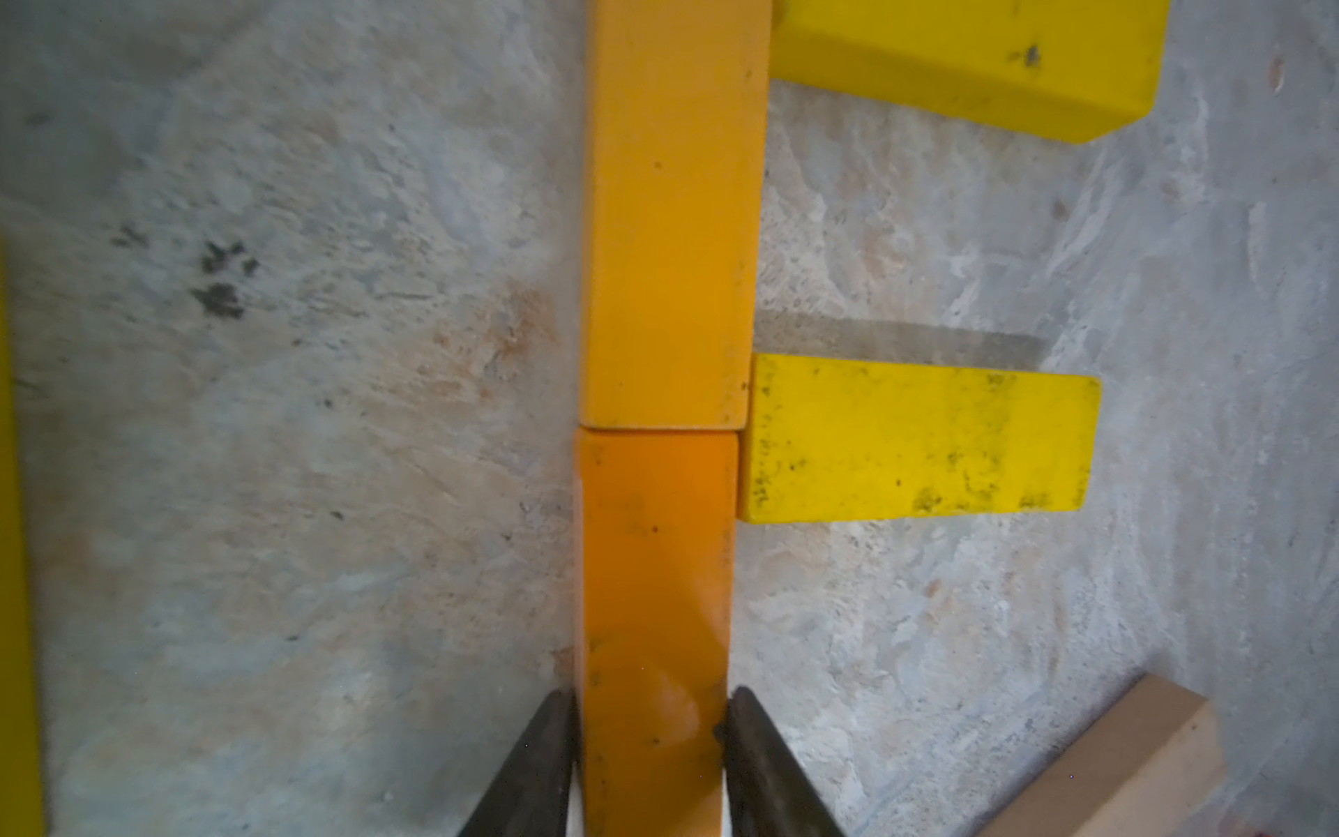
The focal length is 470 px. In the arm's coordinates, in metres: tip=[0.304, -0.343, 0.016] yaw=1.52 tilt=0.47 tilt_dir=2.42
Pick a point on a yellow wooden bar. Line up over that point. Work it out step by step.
Yellow wooden bar: at (919, 447)
Going straight down, the gripper lands at: (650, 702)
Gap right in the image ≈ 0.053 m
Gap up in the image ≈ 0.048 m
Image right, in the arm's axes = (cos(yaw), sin(yaw)) = (cos(1.52), sin(1.52)) = (0.051, 0.999)
Image up, in the arm's axes = (-sin(yaw), cos(yaw)) = (-0.999, 0.051)
Move = gap right × image right + gap up × image up = 0.053 × (0.051, 0.999) + 0.048 × (-0.999, 0.051) = (-0.045, 0.055) m
Goal = tip + move = (0.304, -0.343) + (-0.045, 0.055) = (0.259, -0.288) m
Distance to move = √((-0.045)² + 0.055²) = 0.071 m
Lined up before moving (within 0.02 m)? 0.071 ≥ 0.02, so no
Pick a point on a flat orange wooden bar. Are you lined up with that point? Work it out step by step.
Flat orange wooden bar: at (657, 581)
Going straight down, the gripper lands at: (650, 702)
Gap right in the image ≈ -0.002 m
Gap up in the image ≈ 0.029 m
Image right, in the arm's axes = (cos(yaw), sin(yaw)) = (cos(1.52), sin(1.52)) = (0.051, 0.999)
Image up, in the arm's axes = (-sin(yaw), cos(yaw)) = (-0.999, 0.051)
Move = gap right × image right + gap up × image up = -0.002 × (0.051, 0.999) + 0.029 × (-0.999, 0.051) = (-0.029, -0.001) m
Goal = tip + move = (0.304, -0.343) + (-0.029, -0.001) = (0.275, -0.344) m
Distance to move = √((-0.029)² + (-0.001)²) = 0.029 m
Lined up (within 0.02 m)? 0.029 ≥ 0.02, so no
